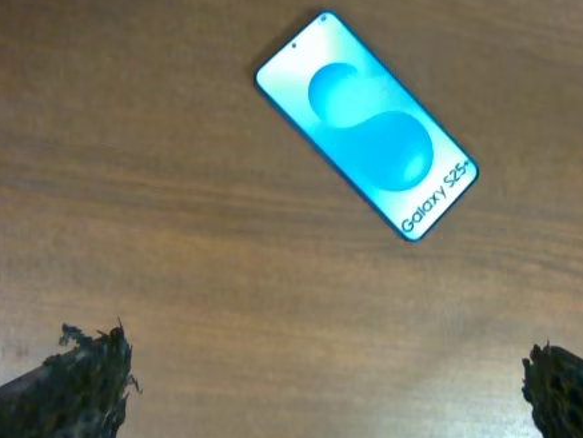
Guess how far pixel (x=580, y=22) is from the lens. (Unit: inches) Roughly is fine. Roughly 13in from the viewpoint.
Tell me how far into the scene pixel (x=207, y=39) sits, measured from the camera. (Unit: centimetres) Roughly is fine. Somewhere near 30cm.
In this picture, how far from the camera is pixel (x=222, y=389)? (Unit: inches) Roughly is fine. It's about 11in away.
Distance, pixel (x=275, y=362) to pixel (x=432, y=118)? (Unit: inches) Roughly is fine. approx 8in
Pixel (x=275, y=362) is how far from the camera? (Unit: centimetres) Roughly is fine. 29cm.
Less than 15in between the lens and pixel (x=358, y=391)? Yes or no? yes
